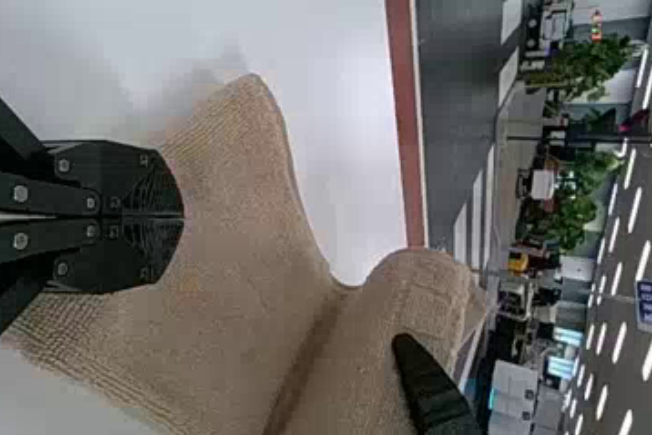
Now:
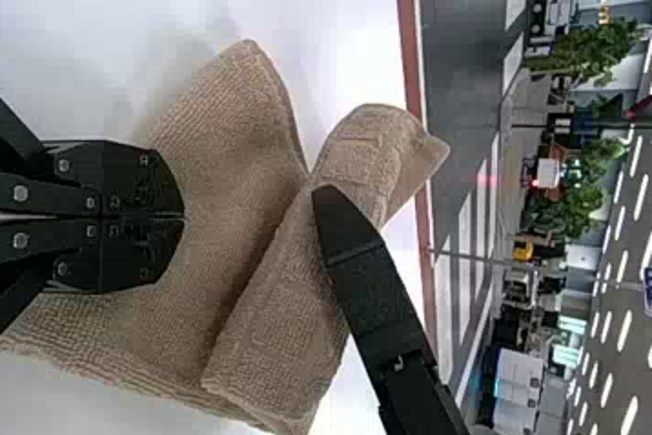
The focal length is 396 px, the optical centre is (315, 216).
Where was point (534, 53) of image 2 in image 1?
[529, 67]
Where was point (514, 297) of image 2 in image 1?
[509, 308]
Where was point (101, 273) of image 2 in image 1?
on the gripper
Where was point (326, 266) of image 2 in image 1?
moved
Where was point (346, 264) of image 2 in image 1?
moved
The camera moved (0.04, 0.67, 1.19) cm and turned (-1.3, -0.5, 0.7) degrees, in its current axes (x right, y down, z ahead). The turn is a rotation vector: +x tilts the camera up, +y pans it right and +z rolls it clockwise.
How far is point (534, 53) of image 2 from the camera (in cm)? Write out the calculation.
In image 1: (529, 67)
Lens distortion: small
Corrected for the turn = (529, 67) rotated by (1.3, 0.5, -0.7) degrees = (534, 53)
Shift in x = 534 - 534 = 0 px, too small to triangulate
Depth ~ 736.0 cm
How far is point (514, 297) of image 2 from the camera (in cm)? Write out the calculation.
In image 1: (509, 308)
Lens distortion: small
Corrected for the turn = (509, 308) rotated by (1.3, 0.5, -0.7) degrees = (513, 297)
Shift in x = 513 - 514 = -1 px, too small to triangulate
Depth ~ 814.7 cm
